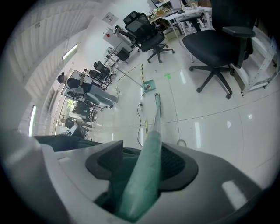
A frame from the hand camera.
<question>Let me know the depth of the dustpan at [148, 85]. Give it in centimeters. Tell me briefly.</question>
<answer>The estimated depth of the dustpan at [148, 85] from the camera is 125.4 cm.</answer>
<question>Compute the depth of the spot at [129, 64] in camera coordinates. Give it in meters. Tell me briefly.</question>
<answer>Looking through the camera, the spot at [129, 64] is about 2.294 m away.</answer>
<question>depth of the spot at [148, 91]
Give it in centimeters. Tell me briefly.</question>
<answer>Relative to the camera, the spot at [148, 91] sits at a depth of 123.8 cm.</answer>
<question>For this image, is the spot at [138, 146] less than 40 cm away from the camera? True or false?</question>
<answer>false</answer>
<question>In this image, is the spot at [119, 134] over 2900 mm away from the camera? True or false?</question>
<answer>false</answer>
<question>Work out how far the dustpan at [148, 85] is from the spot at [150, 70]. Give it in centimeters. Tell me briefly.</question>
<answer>The Euclidean distance from the dustpan at [148, 85] to the spot at [150, 70] measures 47.8 cm.</answer>
